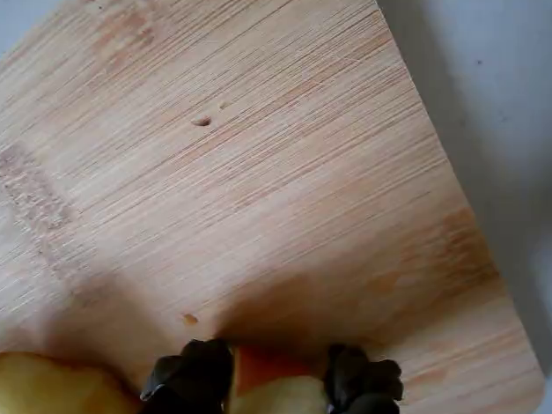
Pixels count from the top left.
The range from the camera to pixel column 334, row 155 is 0.10 meters.
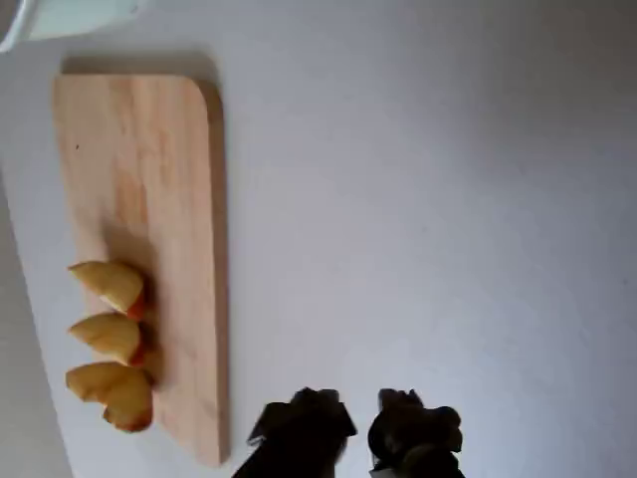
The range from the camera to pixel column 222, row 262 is 0.18 meters.
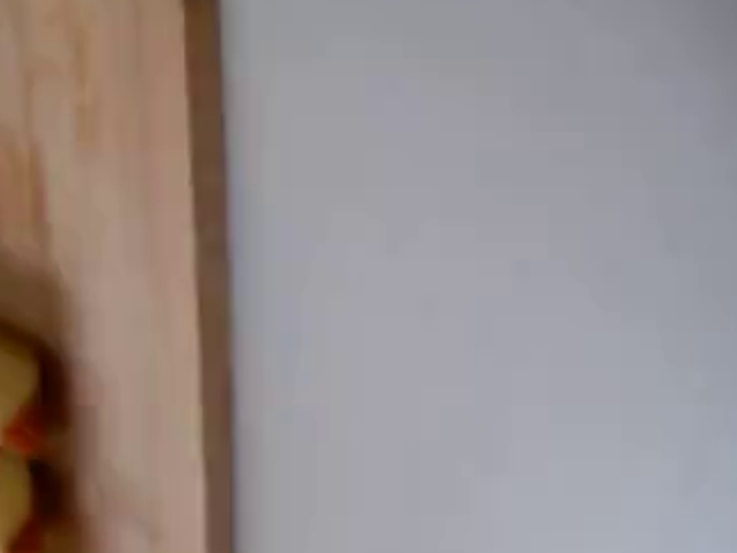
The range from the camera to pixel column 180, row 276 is 0.18 meters.
